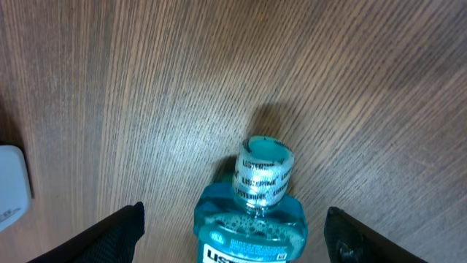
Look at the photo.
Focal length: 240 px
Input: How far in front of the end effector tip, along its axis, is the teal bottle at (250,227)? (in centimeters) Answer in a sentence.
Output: To be level with the teal bottle, the gripper must still advance 3.2 centimetres.
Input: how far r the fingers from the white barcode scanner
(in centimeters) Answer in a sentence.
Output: The straight-line distance between the gripper tips and the white barcode scanner is 21.1 centimetres.
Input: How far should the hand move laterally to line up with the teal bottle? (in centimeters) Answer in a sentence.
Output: With respect to the gripper tips, the lateral displacement of the teal bottle is 1.2 centimetres to the right.
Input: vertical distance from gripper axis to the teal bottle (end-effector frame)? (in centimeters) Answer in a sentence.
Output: Measured in the wrist cam image, the teal bottle's vertical distance from the end effector's aim line is 3.9 centimetres down.
